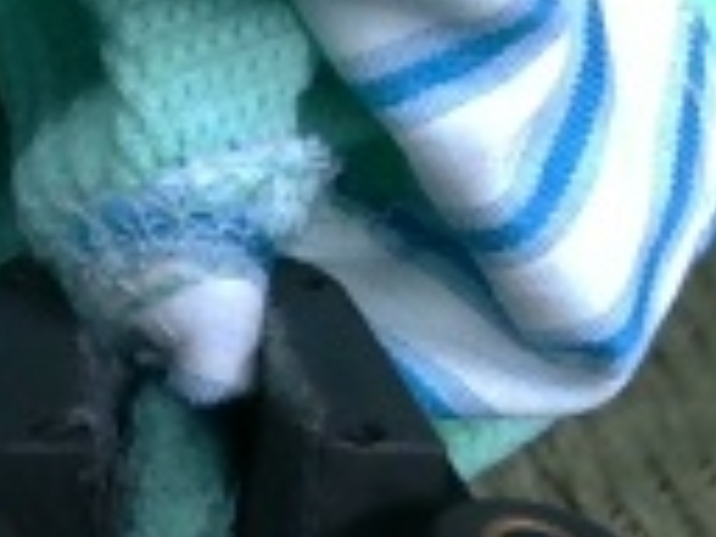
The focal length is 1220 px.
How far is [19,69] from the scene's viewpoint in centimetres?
9.3

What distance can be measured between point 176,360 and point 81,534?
19 mm

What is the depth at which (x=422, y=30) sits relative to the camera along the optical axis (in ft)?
0.275

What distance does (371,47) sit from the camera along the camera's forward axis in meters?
0.085

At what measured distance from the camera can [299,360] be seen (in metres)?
0.088

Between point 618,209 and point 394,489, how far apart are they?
0.030 m

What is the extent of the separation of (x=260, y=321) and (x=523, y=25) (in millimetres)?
28

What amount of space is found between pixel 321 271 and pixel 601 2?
0.028 m

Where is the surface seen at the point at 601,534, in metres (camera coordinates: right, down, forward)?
(0.014, 0.016, 0.079)

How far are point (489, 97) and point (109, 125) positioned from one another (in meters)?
0.026

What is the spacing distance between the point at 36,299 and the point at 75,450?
20 millimetres

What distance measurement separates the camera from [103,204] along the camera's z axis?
88mm

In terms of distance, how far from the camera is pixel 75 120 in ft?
0.291

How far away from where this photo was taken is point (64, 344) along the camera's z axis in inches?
3.41

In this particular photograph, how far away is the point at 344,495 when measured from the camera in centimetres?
7.9

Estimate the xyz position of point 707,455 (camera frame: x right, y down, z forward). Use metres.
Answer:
(0.060, 0.033, 0.238)

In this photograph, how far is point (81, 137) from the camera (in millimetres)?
88

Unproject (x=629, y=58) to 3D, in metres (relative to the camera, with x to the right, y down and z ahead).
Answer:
(0.019, -0.015, 0.096)
